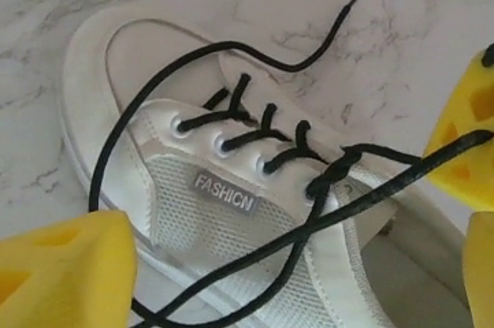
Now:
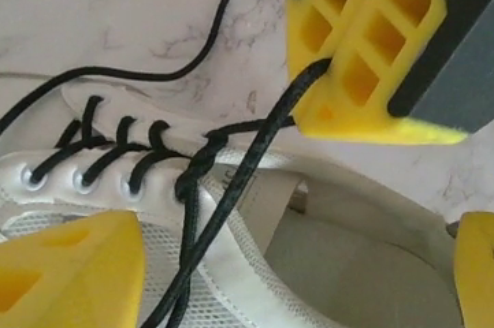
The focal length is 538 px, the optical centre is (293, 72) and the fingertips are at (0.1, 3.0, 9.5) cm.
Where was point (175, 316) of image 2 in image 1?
[273, 287]
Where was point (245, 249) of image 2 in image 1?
[352, 256]
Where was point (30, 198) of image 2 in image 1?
[174, 144]
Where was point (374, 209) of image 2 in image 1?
[447, 254]
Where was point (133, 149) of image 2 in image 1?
[276, 136]
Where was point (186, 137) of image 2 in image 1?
[327, 144]
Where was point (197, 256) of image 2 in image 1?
[302, 244]
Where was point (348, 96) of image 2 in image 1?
out of view
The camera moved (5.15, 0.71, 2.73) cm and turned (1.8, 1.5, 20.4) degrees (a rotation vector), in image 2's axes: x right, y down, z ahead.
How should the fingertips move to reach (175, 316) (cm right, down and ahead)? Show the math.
Match in image 1: (273, 287)
Lens distortion: small
Without the rotation = (273, 287) rotated by (-1.8, -1.5, -20.4) degrees = (339, 302)
Parallax in x = 339 - 175 = 164 px
Pixels from centre = 339 - 293 = 46 px
Depth = (focal length * move right - pixels from centre * move ahead) / parallax = (538 * 5.15 - 46 * 2.73) / 164 = (2770.7 - 125.58) / 164 = 2645.12 / 164 = 16.1 cm
Right of the camera = (x - centre x) * depth / focal length = (175 - 293) * 16.1 / 538 = -3.5 cm
Down from the camera = (y - centre y) * depth / focal length = (316 - 72) * 16.1 / 538 = 7.3 cm
From the fingertips = (right, down, depth) - fingertips = (-3.5, 7.3, 16.1) - (0.1, 3.0, 9.5) = (-3.6, 4.3, 6.6) cm
Between the fingers? no
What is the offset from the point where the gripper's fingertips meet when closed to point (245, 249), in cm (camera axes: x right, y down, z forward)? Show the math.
Match in image 1: (352, 256)
Lens distortion: small
Without the rotation = (352, 256) rotated by (-1.8, -1.5, -20.4) degrees = (402, 244)
Parallax in x = 402 - 245 = 157 px
Pixels from centre = 402 - 293 = 109 px
Depth = (focal length * move right - pixels from centre * move ahead) / parallax = (538 * 5.15 - 109 * 2.73) / 157 = (2770.7 - 297.57) / 157 = 2473.13 / 157 = 15.8 cm
Right of the camera = (x - centre x) * depth / focal length = (245 - 293) * 15.8 / 538 = -1.4 cm
Down from the camera = (y - centre y) * depth / focal length = (249 - 72) * 15.8 / 538 = 5.2 cm
From the fingertips = (right, down, depth) - fingertips = (-1.4, 5.2, 15.8) - (0.1, 3.0, 9.5) = (-1.5, 2.2, 6.3) cm
Between the fingers? no
